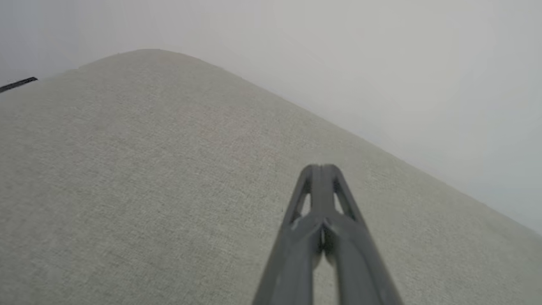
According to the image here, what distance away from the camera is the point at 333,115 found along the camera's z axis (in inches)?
26.56

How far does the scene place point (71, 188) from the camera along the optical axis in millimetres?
253

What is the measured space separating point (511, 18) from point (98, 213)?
0.671 m

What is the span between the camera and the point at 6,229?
0.710 feet

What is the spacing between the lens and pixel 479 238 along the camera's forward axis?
0.370 meters

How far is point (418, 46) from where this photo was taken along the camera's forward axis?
559mm

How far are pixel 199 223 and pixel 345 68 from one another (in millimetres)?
469

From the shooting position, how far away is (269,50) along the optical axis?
63.6 centimetres

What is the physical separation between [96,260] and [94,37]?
0.638 meters

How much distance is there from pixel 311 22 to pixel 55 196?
498 millimetres

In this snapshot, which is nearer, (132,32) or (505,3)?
(505,3)

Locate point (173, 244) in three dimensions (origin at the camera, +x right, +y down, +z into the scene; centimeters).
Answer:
(-6.9, 6.4, 24.3)

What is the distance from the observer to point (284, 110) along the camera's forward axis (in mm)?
465

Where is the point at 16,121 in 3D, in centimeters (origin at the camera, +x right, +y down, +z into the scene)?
(-21.2, -2.7, 29.0)

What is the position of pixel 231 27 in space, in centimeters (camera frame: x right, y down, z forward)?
(-8.1, -25.4, 62.9)

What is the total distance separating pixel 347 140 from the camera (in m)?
0.454

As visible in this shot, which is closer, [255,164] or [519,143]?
[255,164]

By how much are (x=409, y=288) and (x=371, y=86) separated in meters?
0.443

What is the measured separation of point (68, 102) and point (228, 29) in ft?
1.240

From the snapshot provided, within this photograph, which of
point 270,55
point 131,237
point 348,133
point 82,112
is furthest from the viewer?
point 270,55

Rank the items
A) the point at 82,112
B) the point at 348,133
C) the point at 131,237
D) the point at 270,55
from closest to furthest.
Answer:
the point at 131,237, the point at 82,112, the point at 348,133, the point at 270,55

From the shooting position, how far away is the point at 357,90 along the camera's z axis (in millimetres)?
634

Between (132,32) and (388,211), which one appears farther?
(132,32)
